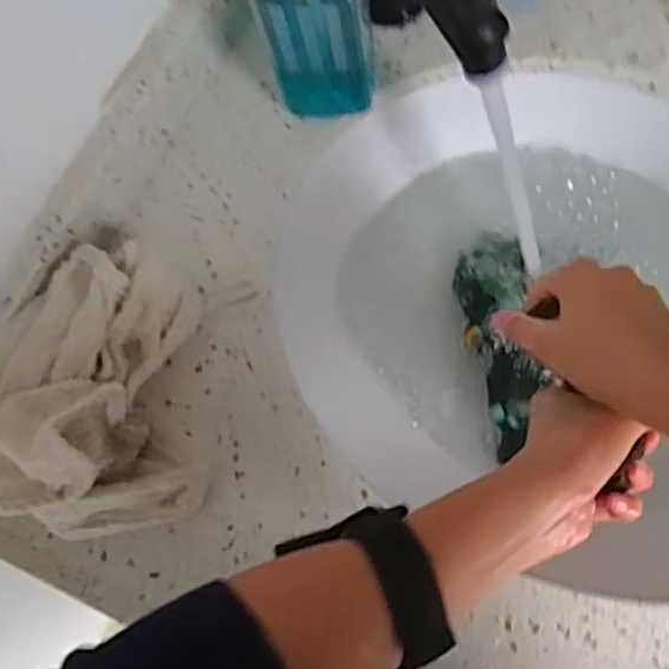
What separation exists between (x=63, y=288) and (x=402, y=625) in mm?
264

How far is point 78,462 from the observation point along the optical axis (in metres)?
0.386

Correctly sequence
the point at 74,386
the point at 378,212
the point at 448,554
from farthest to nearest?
the point at 378,212
the point at 74,386
the point at 448,554

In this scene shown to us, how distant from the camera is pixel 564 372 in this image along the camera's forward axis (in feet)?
1.163

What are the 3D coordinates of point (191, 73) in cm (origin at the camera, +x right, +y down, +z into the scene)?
(-9.0, -16.8, 47.6)

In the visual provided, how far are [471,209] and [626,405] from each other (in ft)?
0.993

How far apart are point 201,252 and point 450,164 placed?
22.5cm

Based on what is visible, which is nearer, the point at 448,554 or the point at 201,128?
the point at 448,554

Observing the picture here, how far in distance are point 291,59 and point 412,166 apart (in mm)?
173

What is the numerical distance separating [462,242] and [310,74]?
21.9 cm

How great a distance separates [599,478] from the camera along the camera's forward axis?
1.099ft

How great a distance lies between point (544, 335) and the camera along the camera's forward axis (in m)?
0.368

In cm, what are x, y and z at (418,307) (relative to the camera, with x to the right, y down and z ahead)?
(6.7, -2.2, 57.1)

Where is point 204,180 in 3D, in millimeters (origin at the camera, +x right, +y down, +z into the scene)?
(-83, -100, 482)

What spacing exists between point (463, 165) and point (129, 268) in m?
0.290

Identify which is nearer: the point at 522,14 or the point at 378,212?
the point at 522,14

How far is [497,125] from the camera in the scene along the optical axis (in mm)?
405

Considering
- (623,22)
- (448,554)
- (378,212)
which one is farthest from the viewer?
(378,212)

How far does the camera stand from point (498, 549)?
0.311 m

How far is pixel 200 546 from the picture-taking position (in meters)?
0.424

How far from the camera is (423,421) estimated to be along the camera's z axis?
1.712 ft

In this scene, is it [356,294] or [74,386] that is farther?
[356,294]

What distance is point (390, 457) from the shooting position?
507mm
